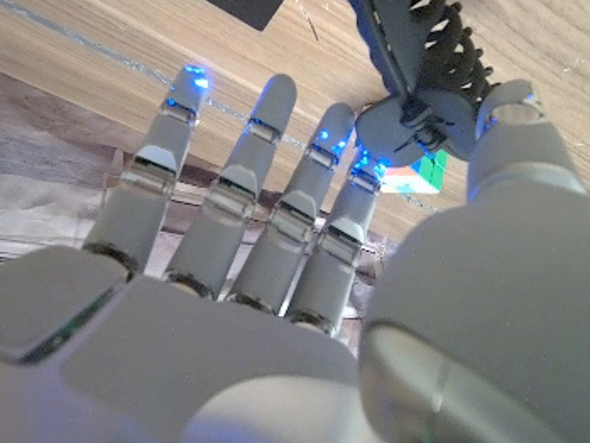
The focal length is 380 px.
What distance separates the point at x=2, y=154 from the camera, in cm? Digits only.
50.5

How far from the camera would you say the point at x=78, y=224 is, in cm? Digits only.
53.0

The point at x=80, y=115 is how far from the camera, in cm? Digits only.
56.2

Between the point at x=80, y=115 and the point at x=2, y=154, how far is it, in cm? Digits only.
11.6

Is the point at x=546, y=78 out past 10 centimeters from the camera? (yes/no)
yes

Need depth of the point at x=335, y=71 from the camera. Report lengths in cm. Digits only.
29.3

